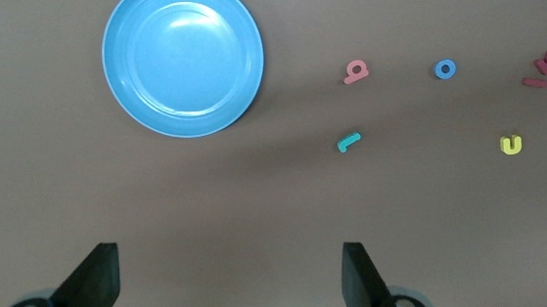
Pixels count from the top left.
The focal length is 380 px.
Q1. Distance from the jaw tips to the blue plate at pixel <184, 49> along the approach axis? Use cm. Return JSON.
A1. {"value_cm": 32.3}

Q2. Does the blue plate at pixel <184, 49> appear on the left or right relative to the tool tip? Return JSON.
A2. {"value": "left"}

